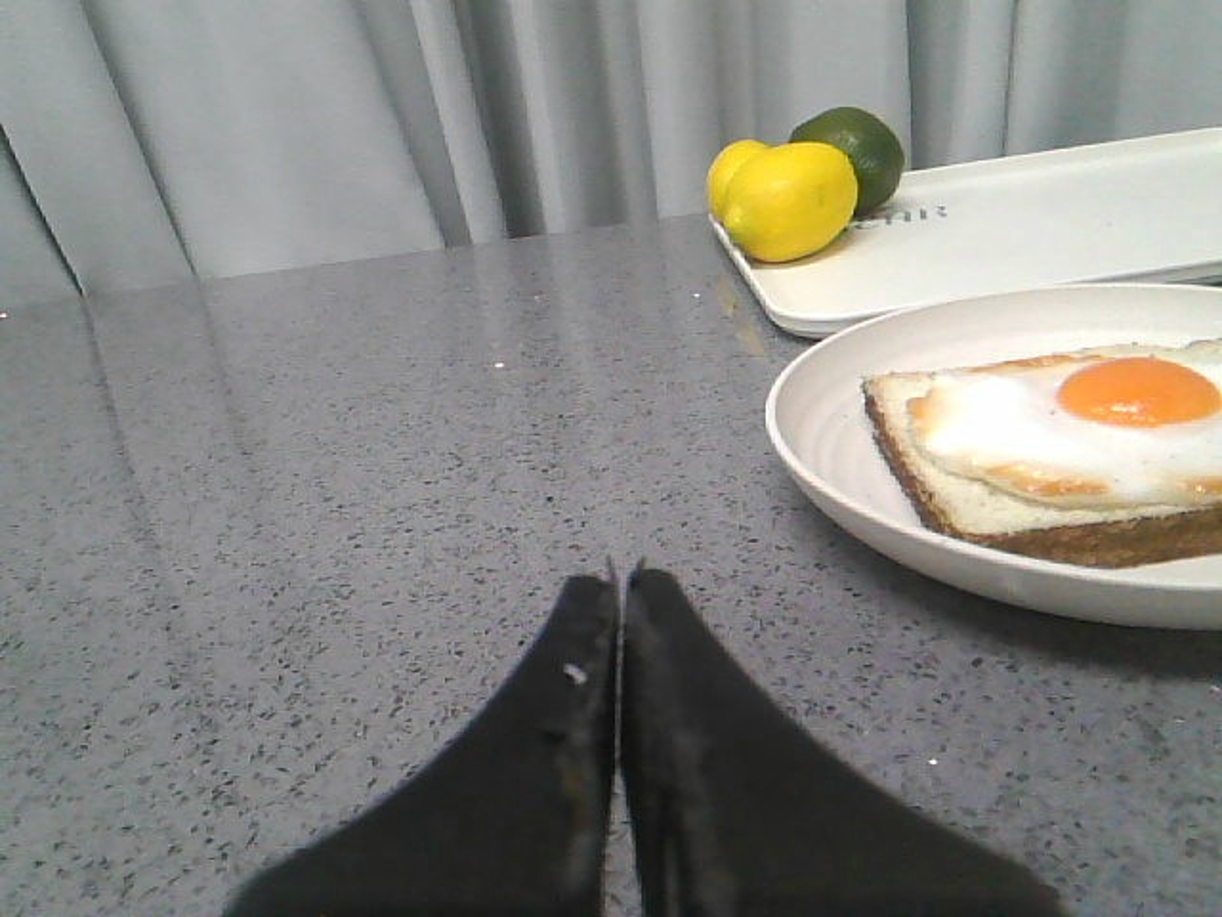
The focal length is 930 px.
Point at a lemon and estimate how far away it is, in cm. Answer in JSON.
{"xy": [791, 199], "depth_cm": 50.3}
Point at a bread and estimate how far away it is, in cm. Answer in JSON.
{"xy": [961, 507], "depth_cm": 24.7}
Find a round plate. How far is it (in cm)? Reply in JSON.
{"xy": [816, 419], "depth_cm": 31.8}
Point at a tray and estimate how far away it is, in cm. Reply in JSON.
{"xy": [1121, 209], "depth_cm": 53.3}
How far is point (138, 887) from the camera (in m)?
0.196
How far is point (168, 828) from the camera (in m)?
0.210
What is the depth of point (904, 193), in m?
0.638
